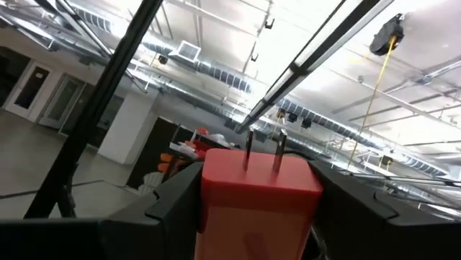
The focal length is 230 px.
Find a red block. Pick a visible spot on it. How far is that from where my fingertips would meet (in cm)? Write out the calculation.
Where the fingertips would meet: at (254, 171), depth: about 10.9 cm
Red block: at (260, 201), depth: about 8.3 cm
Forward = object depth - fingertip depth = 8.3 - 10.9 = -2.6 cm
Right of the fingertips: about 0.0 cm
Down from the fingertips: about 0.6 cm
Straight-line distance = sqrt(forward^2 + right^2 + down^2) = sqrt((-2.6)^2 + 0.0^2 + 0.6^2) = 2.7 cm
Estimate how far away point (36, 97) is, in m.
4.871
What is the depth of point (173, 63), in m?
4.196
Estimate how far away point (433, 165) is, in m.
3.726
